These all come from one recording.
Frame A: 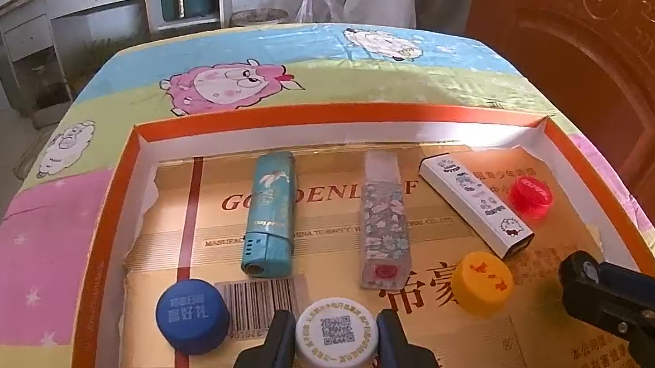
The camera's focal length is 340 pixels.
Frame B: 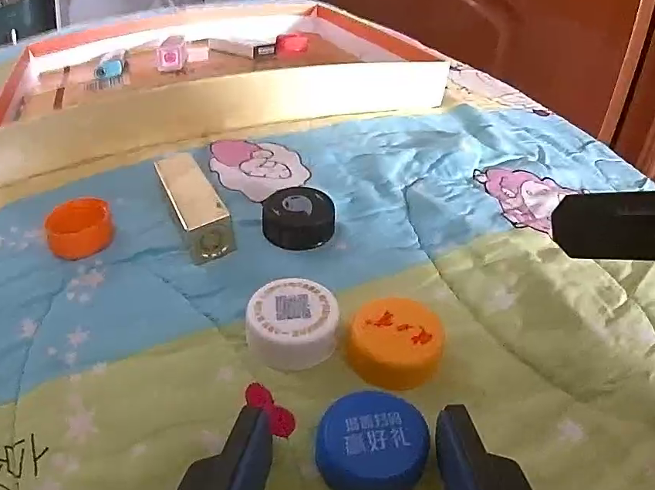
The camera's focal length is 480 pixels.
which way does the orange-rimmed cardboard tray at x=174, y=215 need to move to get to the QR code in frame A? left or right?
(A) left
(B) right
B
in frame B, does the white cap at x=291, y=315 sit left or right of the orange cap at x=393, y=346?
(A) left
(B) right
A
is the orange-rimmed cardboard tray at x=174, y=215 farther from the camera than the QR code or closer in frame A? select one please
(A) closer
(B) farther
B
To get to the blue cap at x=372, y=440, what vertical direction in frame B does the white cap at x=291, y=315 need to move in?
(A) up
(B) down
B
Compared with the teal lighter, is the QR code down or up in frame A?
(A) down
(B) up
A
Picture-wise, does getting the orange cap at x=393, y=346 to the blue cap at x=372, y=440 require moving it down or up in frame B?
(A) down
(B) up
A
